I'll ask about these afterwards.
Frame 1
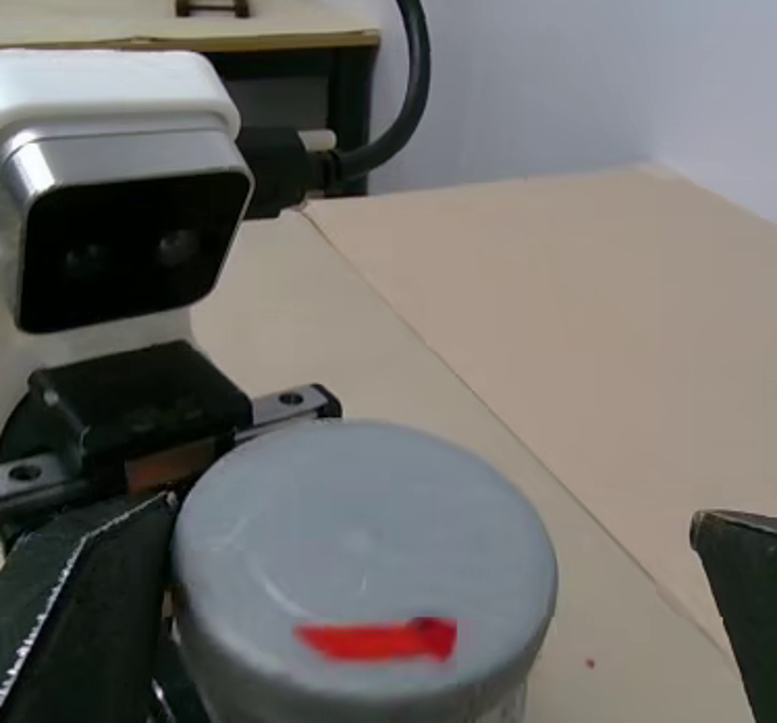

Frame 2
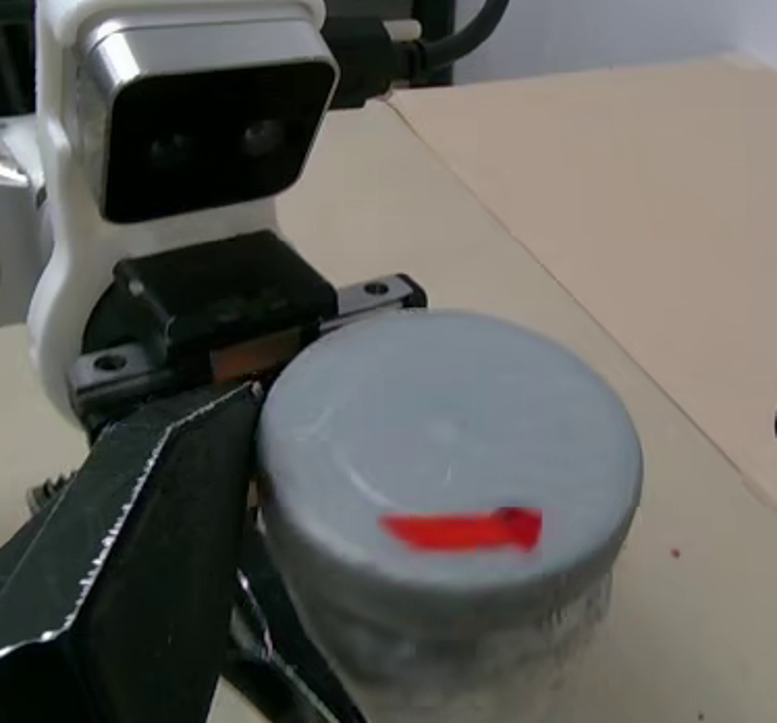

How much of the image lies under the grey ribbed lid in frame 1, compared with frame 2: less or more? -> less
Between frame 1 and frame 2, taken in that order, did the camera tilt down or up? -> down
